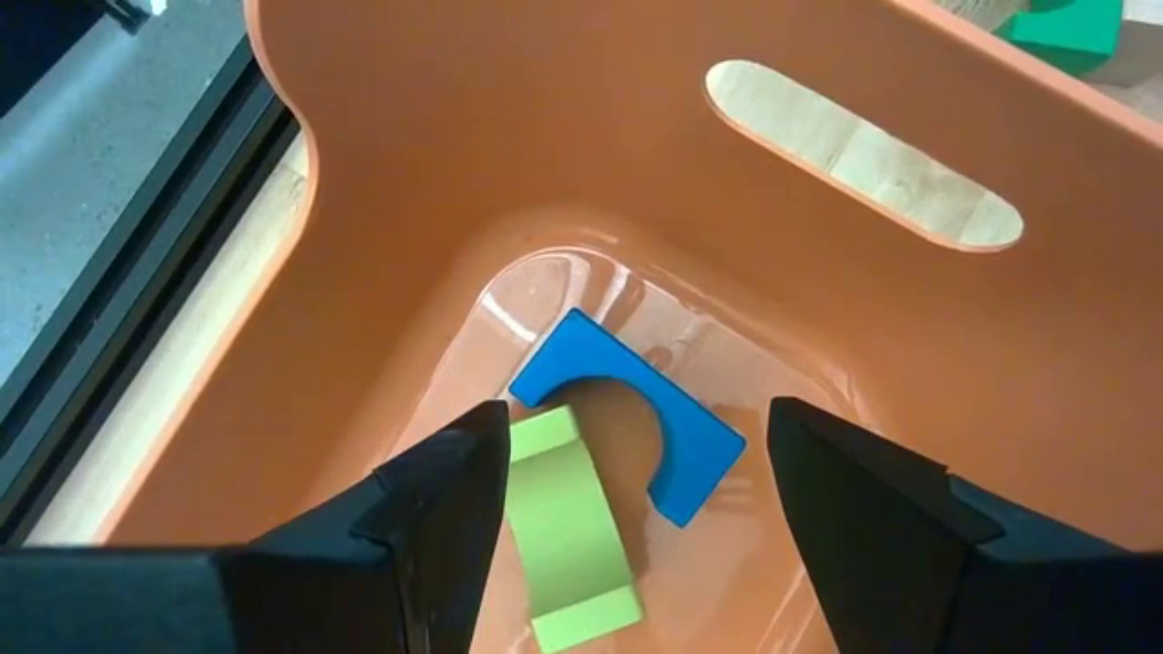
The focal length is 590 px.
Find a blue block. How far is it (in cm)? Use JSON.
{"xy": [584, 353], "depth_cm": 15.9}
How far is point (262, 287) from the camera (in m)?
0.12
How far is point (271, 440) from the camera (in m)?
0.15
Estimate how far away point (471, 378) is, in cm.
18.7
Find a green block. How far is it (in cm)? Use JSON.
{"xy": [578, 578], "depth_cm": 15.7}
